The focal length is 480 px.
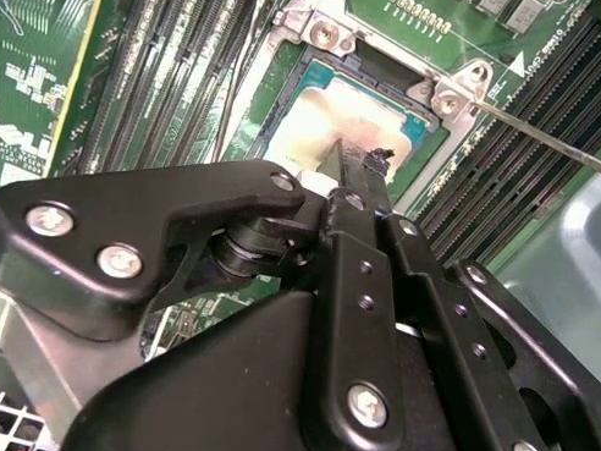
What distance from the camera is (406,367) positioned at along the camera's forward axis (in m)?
0.08

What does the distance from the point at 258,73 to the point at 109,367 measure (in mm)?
112

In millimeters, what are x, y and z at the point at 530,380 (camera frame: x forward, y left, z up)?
(100, -48, -32)

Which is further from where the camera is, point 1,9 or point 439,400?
point 1,9

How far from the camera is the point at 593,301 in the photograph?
159 mm

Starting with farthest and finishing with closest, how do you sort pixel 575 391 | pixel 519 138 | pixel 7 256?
pixel 519 138
pixel 575 391
pixel 7 256

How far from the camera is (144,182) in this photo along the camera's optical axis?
0.285 ft

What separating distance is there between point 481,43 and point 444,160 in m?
0.04

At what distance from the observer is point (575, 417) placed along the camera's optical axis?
0.09 meters

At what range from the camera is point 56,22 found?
14.7 centimetres

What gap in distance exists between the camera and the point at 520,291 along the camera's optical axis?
189mm

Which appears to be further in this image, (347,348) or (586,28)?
(586,28)

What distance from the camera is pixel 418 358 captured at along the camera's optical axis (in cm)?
8.7

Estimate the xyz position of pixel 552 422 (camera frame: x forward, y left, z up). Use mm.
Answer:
(95, -50, -39)

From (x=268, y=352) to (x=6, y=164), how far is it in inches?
6.00

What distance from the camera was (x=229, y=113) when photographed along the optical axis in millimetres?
162

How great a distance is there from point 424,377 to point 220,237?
0.167 ft

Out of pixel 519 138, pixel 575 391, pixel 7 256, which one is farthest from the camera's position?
pixel 519 138

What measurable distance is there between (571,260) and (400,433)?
0.14m

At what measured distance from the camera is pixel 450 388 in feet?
0.26

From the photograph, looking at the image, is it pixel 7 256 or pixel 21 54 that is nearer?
pixel 7 256

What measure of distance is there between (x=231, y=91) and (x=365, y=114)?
45 mm

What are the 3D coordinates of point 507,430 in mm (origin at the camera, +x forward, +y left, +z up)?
(69, -30, -29)
